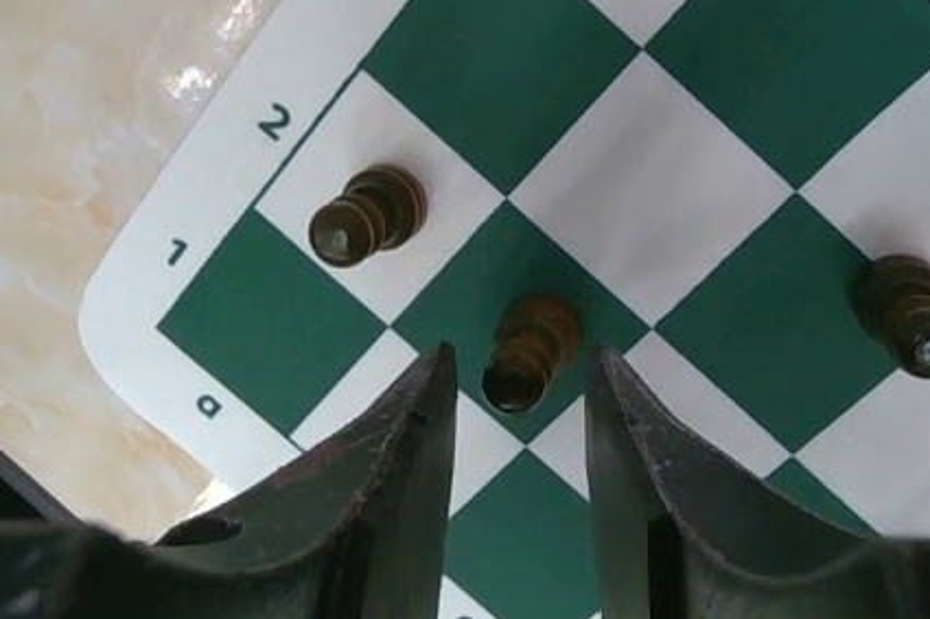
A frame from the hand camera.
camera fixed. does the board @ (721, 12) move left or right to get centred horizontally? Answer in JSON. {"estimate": "left"}
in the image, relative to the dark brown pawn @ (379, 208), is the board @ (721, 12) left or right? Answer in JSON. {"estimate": "right"}
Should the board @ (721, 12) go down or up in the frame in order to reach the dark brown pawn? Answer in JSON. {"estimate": "down"}
